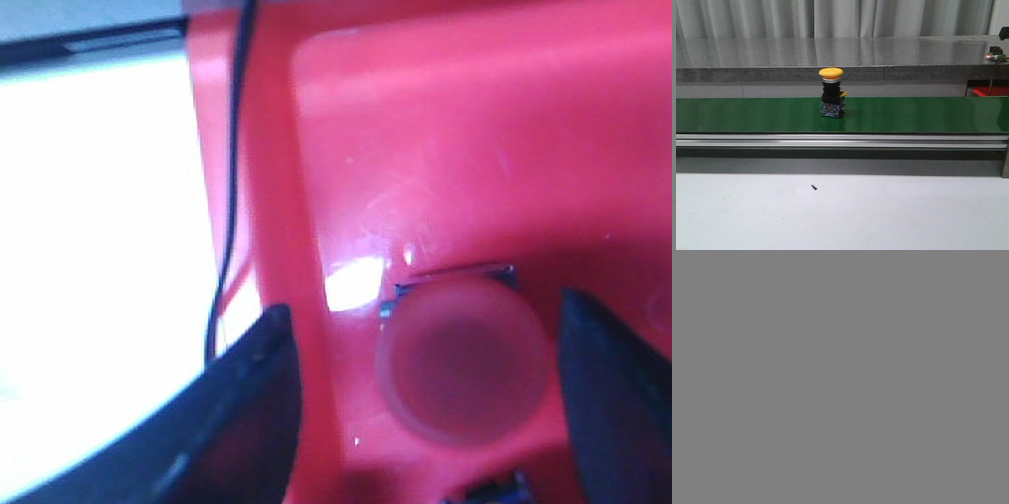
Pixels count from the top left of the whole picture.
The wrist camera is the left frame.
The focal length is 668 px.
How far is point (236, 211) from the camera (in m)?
0.193
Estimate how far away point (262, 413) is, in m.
0.091
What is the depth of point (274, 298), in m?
0.199
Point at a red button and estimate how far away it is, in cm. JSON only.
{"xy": [460, 353], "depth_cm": 14.3}
